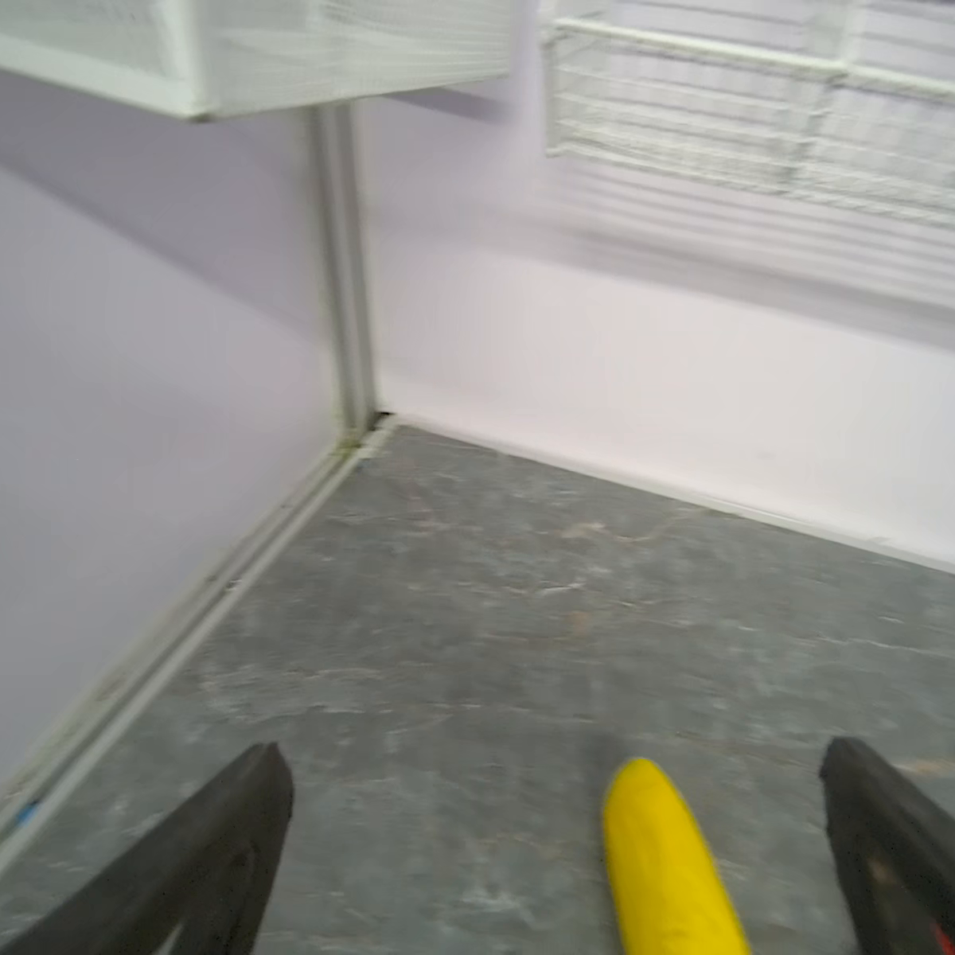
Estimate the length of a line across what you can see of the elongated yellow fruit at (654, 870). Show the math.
Actual size: about 4.7 cm
Opposite edges: (611, 888), (708, 849)
Size in the image = sqrt((708 - 611)^2 + (888 - 849)^2) = 105 px
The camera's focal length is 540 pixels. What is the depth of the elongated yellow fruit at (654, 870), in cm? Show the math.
Depth = focal length * actual size / size in the image = 540 * 4.7 / 105 = 24.2 cm
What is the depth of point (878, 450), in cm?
46.2
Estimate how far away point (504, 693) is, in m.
0.34
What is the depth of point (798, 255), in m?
0.41
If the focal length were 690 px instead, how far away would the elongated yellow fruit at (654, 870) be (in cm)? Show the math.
Depth = focal length * actual size / size in the image = 690 * 4.7 / 105 = 30.9 cm
